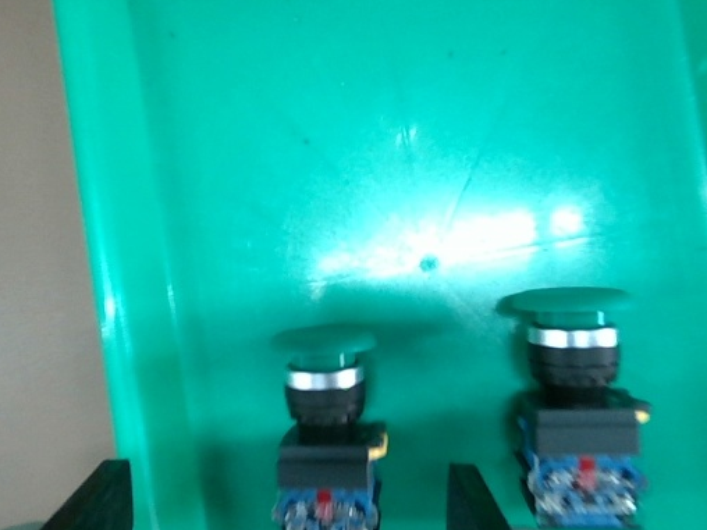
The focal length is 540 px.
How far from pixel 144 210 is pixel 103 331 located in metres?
0.05

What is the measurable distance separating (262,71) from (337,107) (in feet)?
0.12

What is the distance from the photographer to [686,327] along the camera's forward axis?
7.93 inches

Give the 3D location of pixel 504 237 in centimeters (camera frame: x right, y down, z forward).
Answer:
(5.8, -1.1, 21.0)

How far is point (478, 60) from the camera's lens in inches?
8.38

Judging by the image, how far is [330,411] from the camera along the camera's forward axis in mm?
188

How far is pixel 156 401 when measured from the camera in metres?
0.21

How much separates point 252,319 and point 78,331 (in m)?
0.08

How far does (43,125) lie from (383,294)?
0.17 meters

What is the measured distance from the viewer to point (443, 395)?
21.0 cm

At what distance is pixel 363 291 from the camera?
21.4 centimetres

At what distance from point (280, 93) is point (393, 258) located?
0.266 feet

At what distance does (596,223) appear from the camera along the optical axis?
20.6cm

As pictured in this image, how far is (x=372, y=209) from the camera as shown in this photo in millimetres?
215

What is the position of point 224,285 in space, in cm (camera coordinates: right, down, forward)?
(-5.3, 0.9, 22.0)

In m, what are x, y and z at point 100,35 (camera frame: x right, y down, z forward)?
(-0.102, -0.093, 0.214)

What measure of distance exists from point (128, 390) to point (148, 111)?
0.12 meters

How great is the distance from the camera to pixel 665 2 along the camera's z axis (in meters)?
0.21
